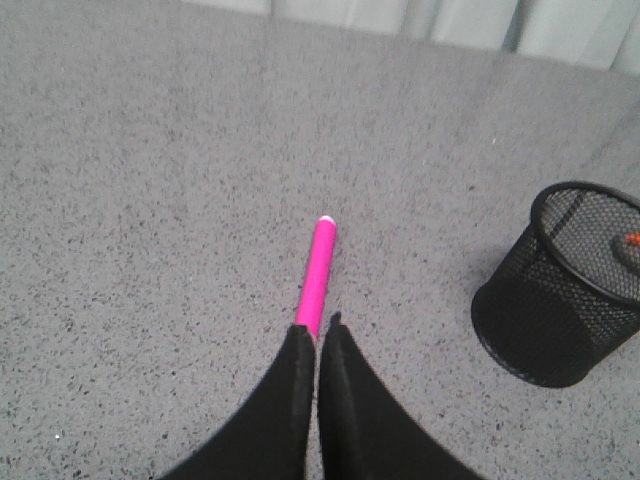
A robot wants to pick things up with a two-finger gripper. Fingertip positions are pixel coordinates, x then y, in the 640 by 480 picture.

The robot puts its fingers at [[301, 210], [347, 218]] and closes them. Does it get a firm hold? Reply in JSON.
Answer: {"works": false, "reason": "misses"}

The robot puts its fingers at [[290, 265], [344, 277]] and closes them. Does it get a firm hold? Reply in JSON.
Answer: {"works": true}

